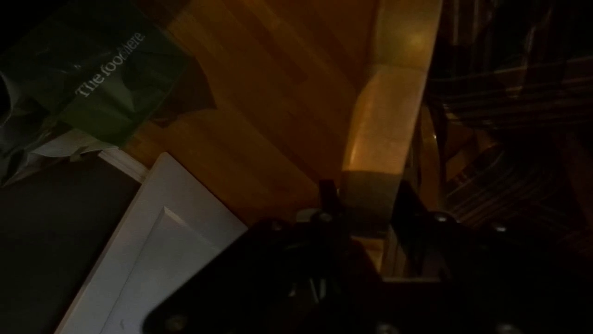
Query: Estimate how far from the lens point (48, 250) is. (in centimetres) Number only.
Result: 102
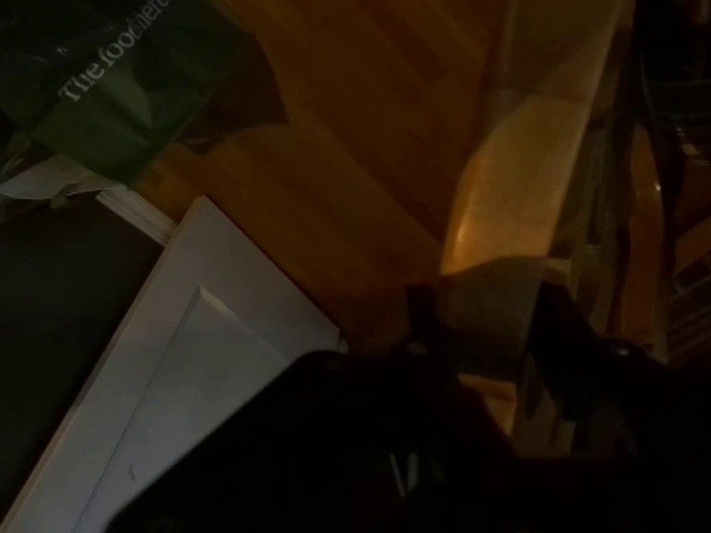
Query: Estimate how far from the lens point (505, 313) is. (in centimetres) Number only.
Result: 15
